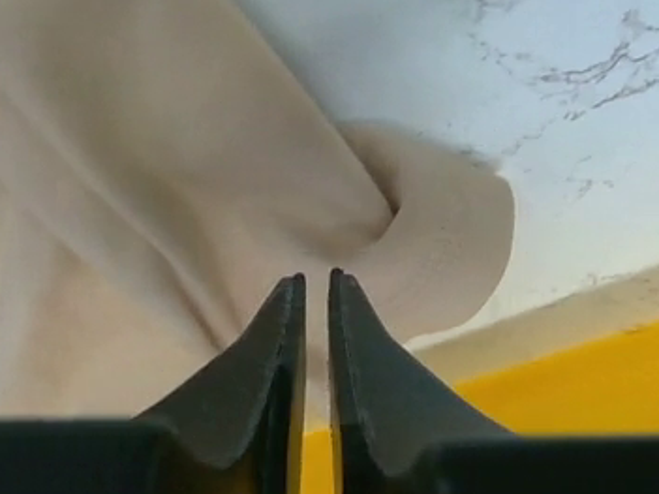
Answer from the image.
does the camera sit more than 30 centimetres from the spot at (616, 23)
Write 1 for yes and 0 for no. 0
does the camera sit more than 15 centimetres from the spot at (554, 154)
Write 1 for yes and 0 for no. 1
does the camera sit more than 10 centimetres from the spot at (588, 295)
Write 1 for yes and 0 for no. 1
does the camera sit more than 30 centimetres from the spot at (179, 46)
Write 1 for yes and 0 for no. 0
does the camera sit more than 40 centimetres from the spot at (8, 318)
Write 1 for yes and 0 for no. 0
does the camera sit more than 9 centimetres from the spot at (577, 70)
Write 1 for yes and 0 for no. 1
